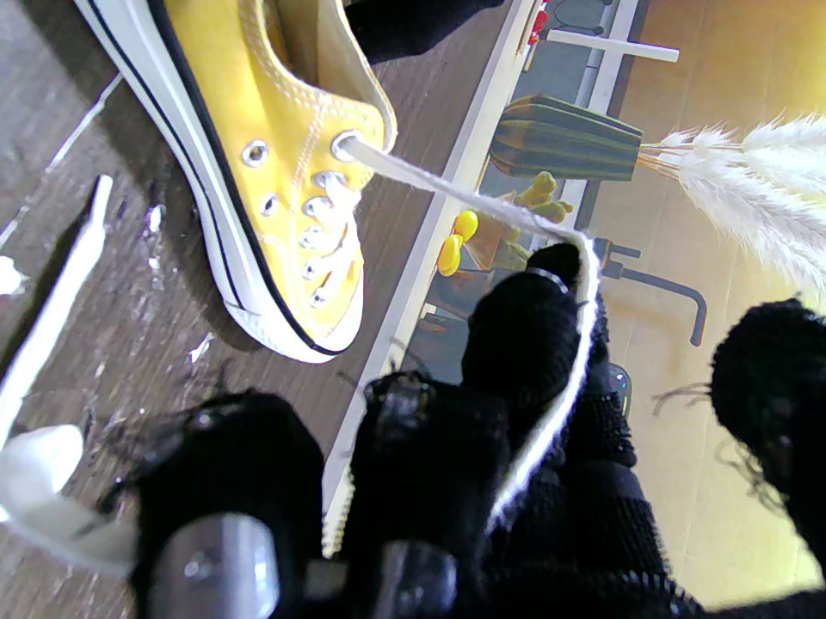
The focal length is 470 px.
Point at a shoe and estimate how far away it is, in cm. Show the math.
Location: (282, 173)
Endpoints: (191, 185), (383, 90)
Span in pixels = sqrt((383 - 191)^2 + (185 - 90)^2) = 214 px
True span: about 7.8 cm
Depth = focal length * true span / span in pixels = 470 * 7.8 / 214 = 17.1 cm
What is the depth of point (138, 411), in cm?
20.0
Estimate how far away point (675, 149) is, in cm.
62.5
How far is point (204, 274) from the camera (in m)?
0.215
